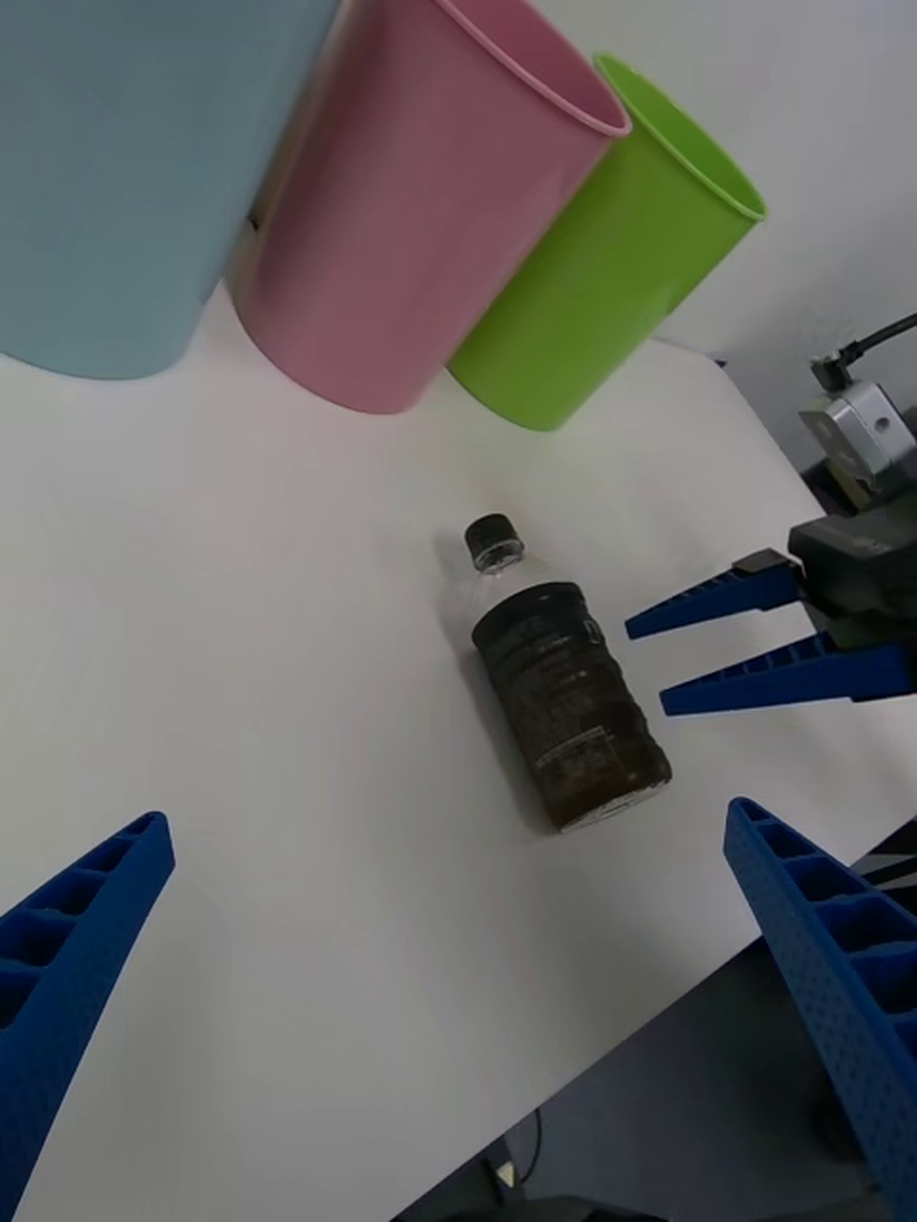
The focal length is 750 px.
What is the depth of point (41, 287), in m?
0.342
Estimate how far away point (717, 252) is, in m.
0.524
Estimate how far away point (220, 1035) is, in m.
0.269
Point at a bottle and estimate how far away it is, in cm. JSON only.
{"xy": [574, 718], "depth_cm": 38.1}
